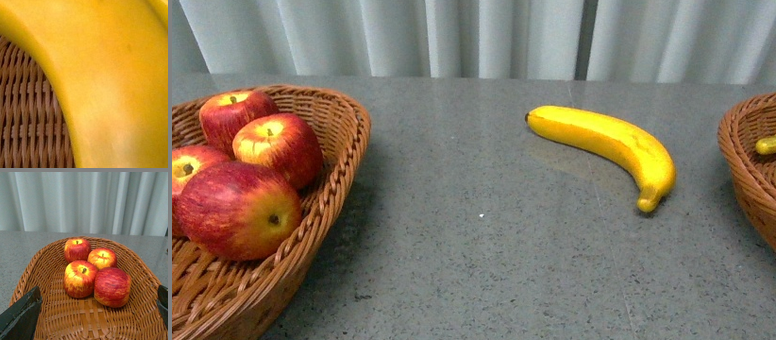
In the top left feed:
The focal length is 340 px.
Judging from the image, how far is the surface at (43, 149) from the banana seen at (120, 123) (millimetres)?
134 mm
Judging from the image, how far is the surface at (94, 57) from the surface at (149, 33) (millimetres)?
15 mm
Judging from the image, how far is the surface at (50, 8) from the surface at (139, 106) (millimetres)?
32 mm
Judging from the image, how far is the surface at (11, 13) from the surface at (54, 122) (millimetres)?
125 mm
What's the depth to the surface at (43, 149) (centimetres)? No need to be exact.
20 cm
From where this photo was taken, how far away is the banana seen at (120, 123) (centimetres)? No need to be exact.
7 cm
